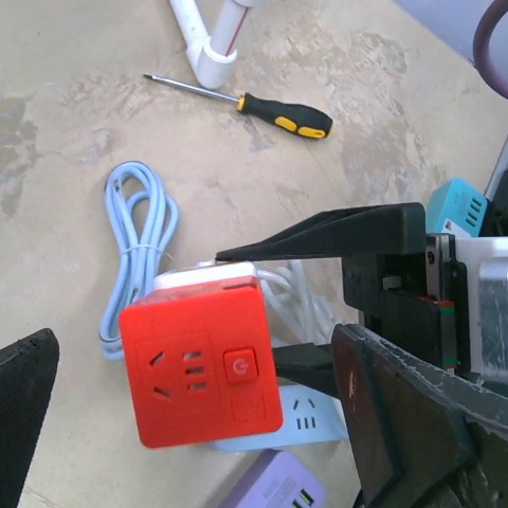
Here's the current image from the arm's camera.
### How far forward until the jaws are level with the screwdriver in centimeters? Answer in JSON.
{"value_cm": 33.5}

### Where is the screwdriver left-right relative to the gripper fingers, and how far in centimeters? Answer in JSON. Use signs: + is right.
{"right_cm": 8.4}

